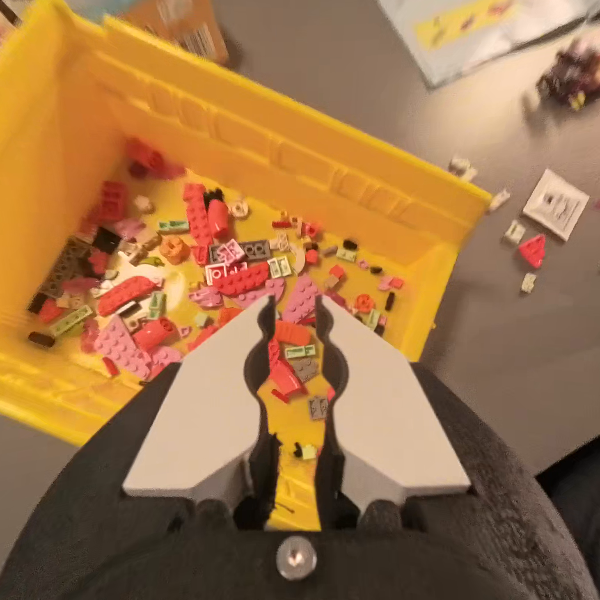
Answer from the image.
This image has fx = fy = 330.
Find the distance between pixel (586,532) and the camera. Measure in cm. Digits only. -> 29.5
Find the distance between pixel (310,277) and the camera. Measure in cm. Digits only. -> 28.0
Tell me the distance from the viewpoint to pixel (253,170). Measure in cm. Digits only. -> 26.2
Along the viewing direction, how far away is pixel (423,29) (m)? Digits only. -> 0.354
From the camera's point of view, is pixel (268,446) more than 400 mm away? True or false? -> False.
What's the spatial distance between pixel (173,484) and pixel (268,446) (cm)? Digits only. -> 18.8
